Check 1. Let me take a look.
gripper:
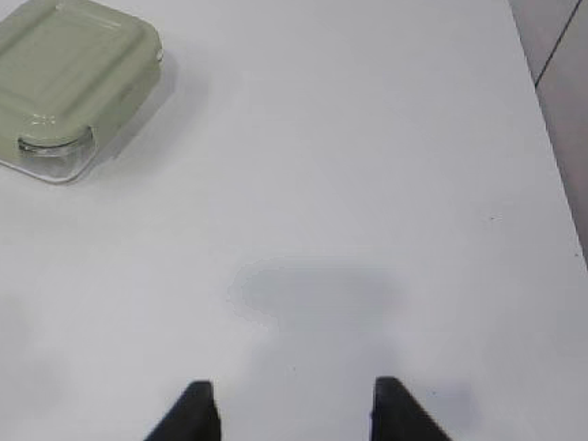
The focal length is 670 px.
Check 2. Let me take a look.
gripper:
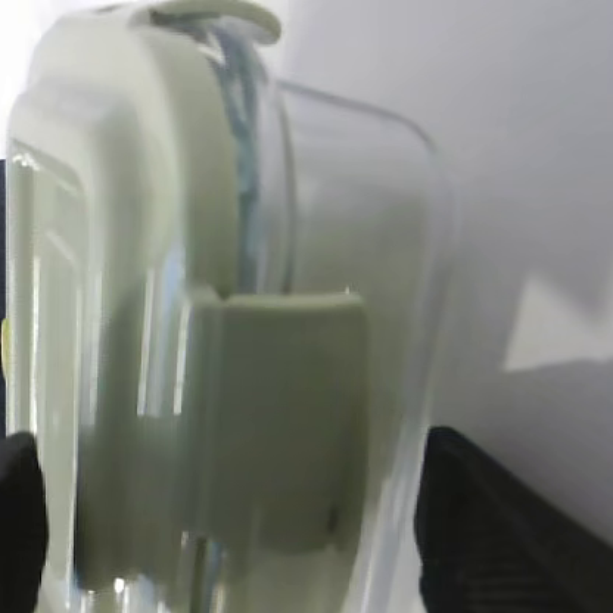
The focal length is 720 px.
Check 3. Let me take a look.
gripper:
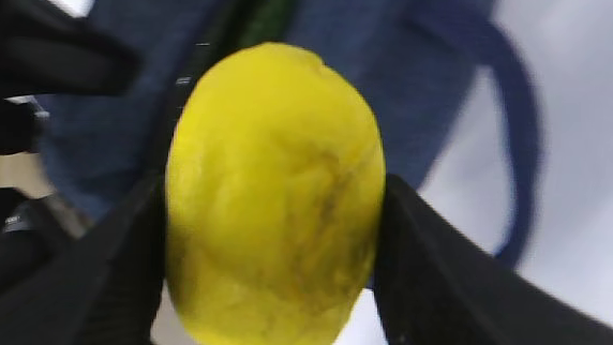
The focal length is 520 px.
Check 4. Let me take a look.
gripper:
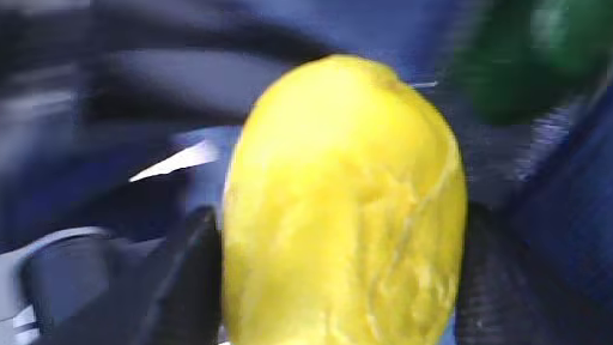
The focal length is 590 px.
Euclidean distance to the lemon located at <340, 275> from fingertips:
1 inch
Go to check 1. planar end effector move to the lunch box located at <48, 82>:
Left: 6 inches, then up: 1 inch
